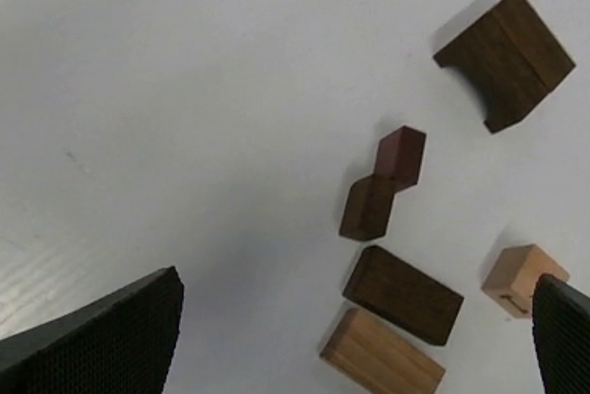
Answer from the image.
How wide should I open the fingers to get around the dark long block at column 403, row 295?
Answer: 31mm
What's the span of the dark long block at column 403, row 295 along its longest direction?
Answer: 61mm
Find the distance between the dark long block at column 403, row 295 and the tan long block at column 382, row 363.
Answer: 36mm
